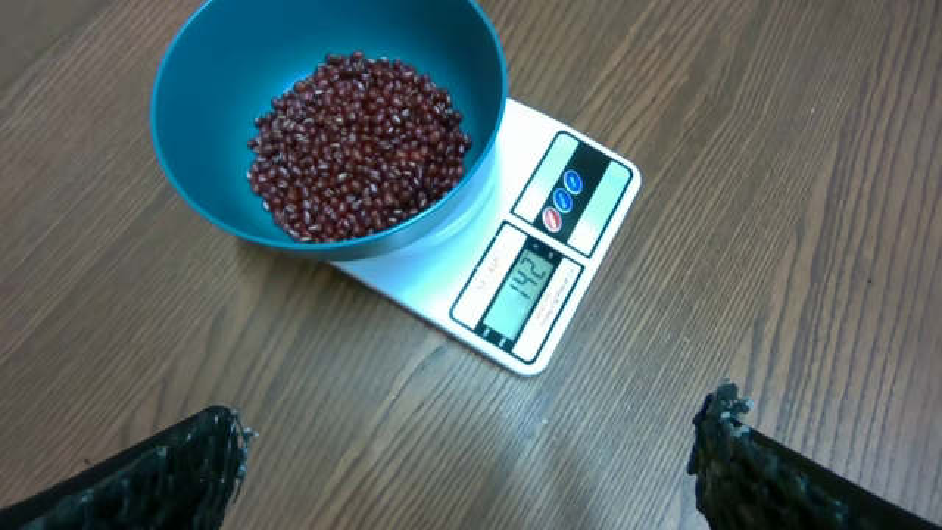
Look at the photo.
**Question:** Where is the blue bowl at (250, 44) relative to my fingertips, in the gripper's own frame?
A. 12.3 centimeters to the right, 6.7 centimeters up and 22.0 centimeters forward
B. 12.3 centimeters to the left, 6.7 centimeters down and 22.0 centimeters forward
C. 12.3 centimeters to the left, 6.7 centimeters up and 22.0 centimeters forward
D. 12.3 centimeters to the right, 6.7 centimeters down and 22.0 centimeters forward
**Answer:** C

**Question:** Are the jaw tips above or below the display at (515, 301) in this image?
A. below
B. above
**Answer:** A

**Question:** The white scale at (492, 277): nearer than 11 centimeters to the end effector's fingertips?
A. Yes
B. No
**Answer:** B

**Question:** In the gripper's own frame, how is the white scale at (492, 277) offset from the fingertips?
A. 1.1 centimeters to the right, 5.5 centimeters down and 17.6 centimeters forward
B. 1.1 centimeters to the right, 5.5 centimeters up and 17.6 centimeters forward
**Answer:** A

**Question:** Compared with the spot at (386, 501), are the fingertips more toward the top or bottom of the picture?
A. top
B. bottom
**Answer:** A

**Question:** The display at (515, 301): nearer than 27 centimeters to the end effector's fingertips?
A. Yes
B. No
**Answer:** A

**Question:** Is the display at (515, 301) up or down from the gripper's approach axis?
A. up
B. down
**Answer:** B

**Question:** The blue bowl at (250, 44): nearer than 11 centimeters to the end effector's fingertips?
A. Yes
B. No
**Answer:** B

